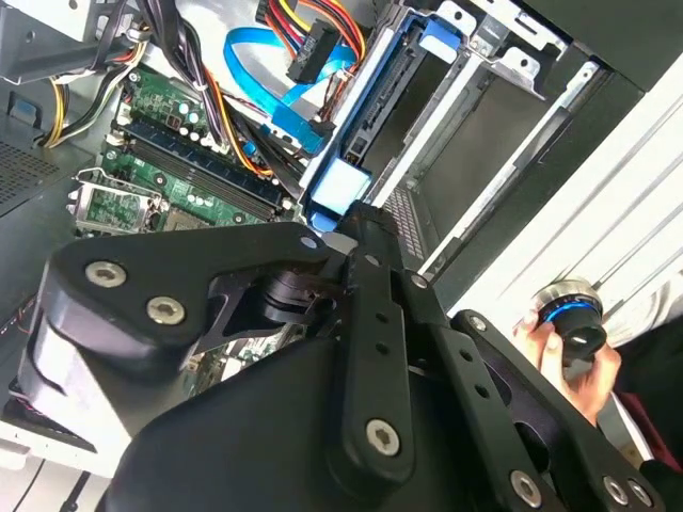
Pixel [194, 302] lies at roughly 7.4 cm from the camera.
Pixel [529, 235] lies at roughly 40.7 cm from the camera.
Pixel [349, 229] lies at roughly 13.9 cm from the camera.
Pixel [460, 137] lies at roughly 33.2 cm from the camera.
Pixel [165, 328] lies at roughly 6.6 cm from the camera.
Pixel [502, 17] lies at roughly 16.5 cm from the camera.
